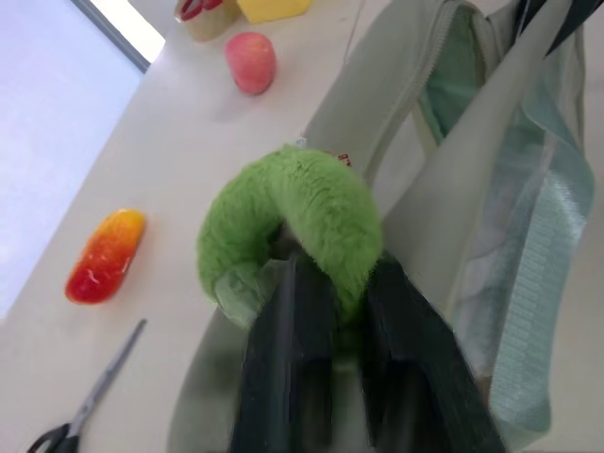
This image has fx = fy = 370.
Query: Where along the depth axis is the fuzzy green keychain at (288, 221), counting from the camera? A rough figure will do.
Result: Around 0.08 m.
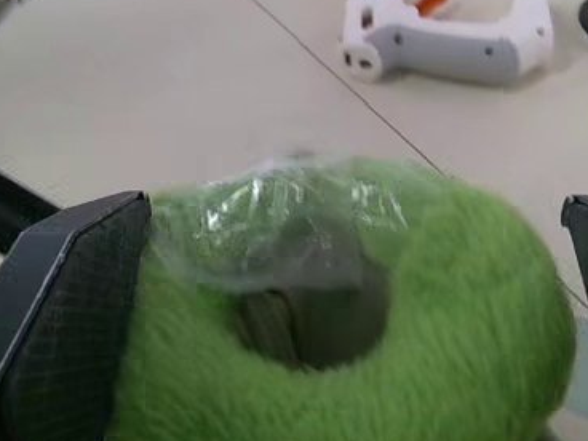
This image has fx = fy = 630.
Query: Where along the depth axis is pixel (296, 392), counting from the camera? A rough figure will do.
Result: Around 0.09 m.
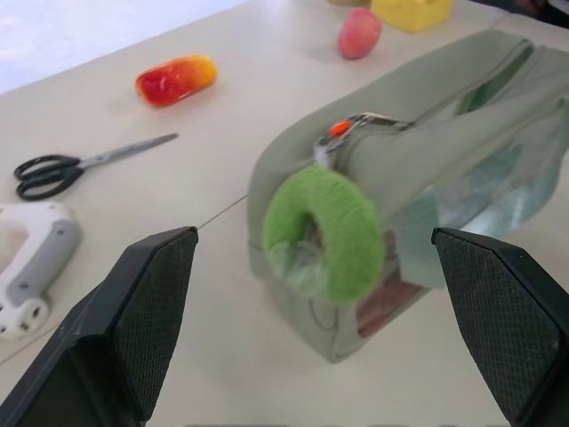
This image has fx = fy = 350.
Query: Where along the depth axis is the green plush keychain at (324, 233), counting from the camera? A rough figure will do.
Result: Around 0.15 m.
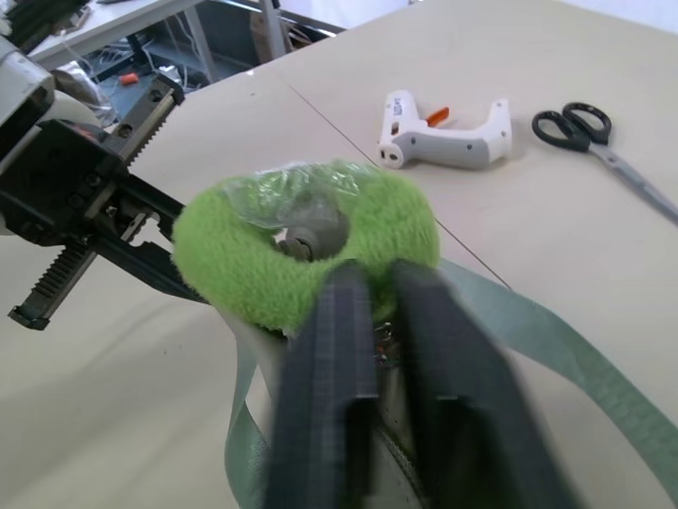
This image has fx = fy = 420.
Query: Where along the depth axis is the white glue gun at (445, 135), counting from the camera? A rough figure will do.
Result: Around 0.37 m.
